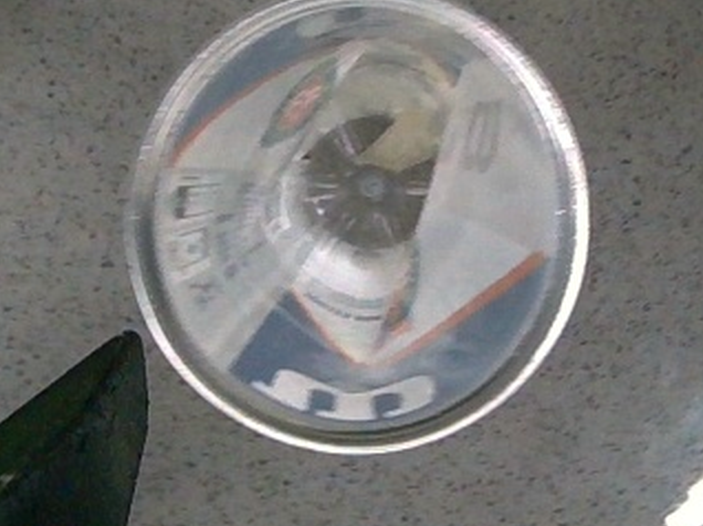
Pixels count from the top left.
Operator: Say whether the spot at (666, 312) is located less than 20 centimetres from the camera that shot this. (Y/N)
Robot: N
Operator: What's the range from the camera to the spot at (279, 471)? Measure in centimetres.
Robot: ~36.1 centimetres
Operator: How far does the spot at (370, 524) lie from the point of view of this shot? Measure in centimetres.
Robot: ~36.3 centimetres
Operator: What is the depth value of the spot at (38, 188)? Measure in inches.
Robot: ~14.0 inches
